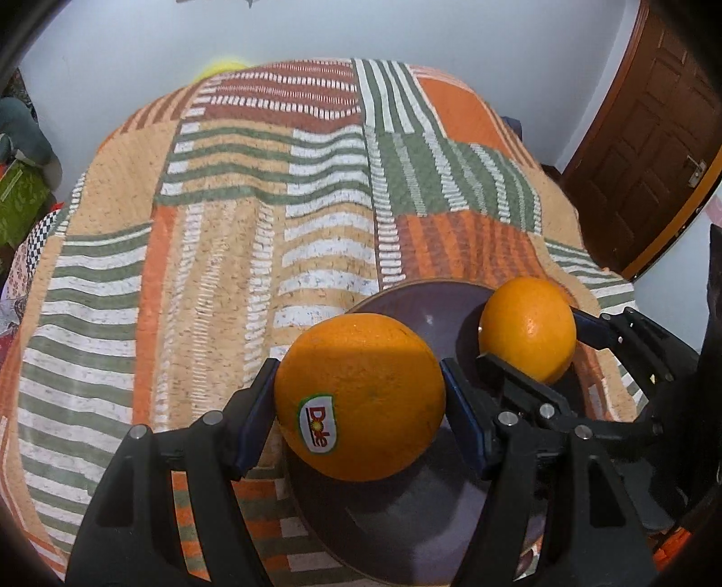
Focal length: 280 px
Which is farther from the spot the photo was taken from, the spot at (201,382) or the spot at (238,281)? Answer in a sentence.
Answer:
My answer is the spot at (238,281).
Which is farther from the spot the photo was taken from, the spot at (427,196) or the spot at (544,230)? Answer in a sentence.
Answer:
My answer is the spot at (544,230).
Which is farther from the spot the photo was taken from, the spot at (335,117) or the spot at (574,393)? Answer in a sentence.
Answer:
My answer is the spot at (335,117).
What's the depth of the spot at (436,499) in this frame? Use cm. Tell me briefly.
Answer:
About 11.9 cm.
